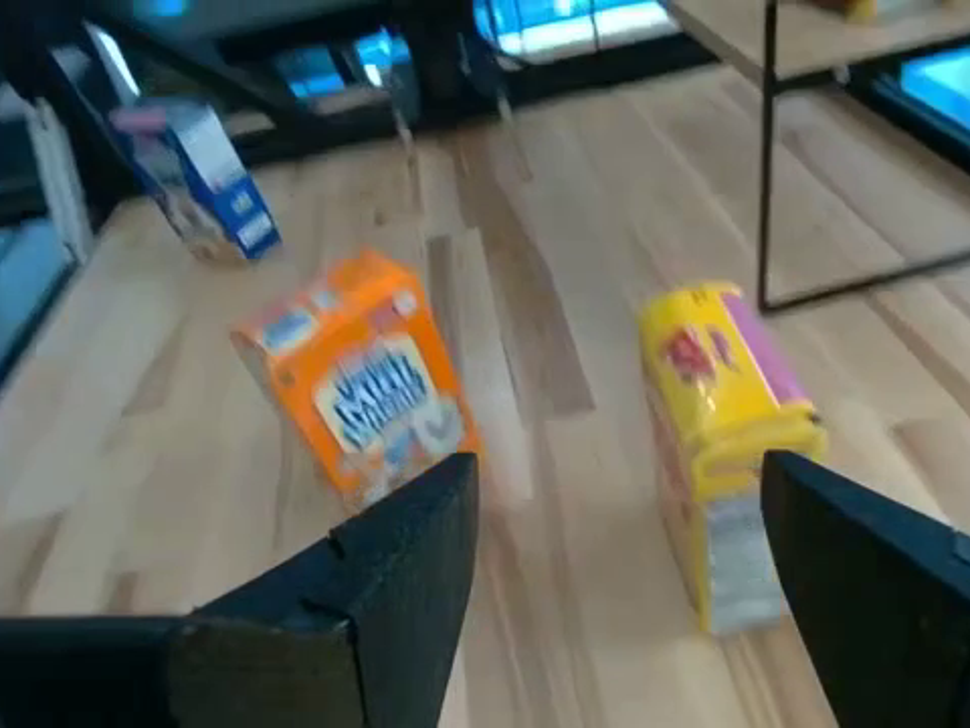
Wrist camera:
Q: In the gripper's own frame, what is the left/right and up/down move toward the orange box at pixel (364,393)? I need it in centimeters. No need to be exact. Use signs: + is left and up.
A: +10, -6
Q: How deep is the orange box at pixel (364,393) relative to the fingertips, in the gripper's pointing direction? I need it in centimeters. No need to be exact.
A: 17
